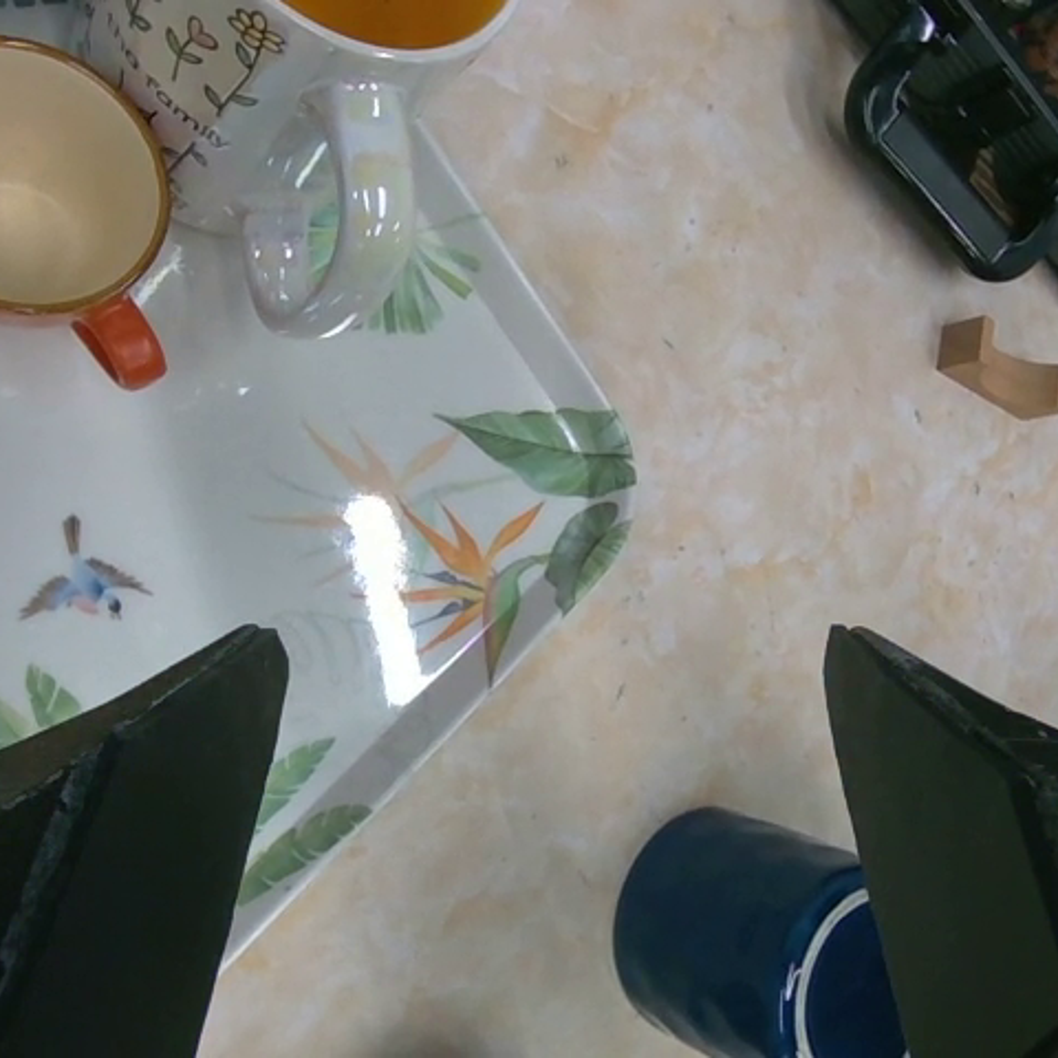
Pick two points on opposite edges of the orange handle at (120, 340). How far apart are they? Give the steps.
Physical span: about 2.1 cm
Endpoints: (98, 307), (148, 382)
Span in pixels = sqrt((148 - 98)^2 + (382 - 307)^2) = 90 px
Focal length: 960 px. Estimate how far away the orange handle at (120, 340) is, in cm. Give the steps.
Distance from the camera = focal length * physical span / span in pixels = 960 * 2.1 / 90 = 22.4 cm
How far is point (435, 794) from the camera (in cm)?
33.1
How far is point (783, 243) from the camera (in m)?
0.43
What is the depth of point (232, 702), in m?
0.12
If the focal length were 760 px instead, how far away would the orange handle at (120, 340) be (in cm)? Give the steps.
Distance from the camera = focal length * physical span / span in pixels = 760 * 2.1 / 90 = 17.7 cm
